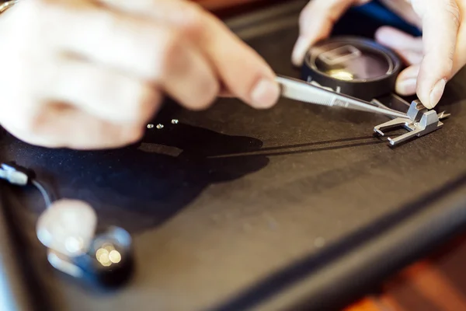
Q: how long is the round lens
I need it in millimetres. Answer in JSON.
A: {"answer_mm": 43}
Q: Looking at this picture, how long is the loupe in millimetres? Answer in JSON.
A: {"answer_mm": 49}
